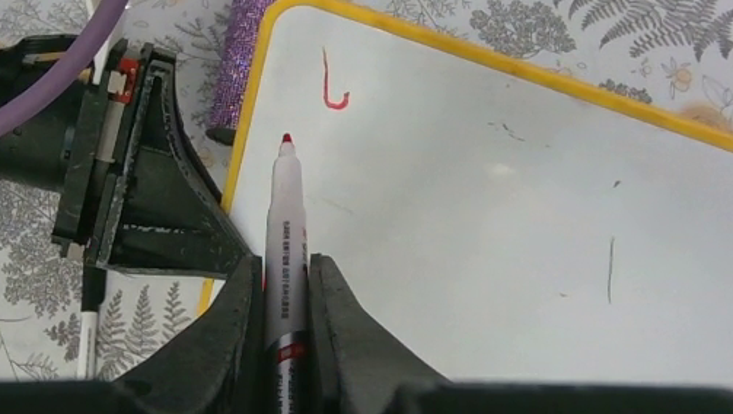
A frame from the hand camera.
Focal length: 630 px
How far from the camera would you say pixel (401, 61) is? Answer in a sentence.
Pixel (401, 61) appears at a camera distance of 10.8 inches.

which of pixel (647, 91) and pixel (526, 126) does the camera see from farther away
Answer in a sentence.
Comparing pixel (647, 91) with pixel (526, 126), the object at greater depth is pixel (647, 91).

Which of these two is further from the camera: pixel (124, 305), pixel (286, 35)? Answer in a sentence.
Comparing pixel (124, 305) with pixel (286, 35), the object at greater depth is pixel (124, 305).

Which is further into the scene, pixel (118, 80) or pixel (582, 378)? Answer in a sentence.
As for pixel (118, 80) and pixel (582, 378), the farther away is pixel (582, 378).

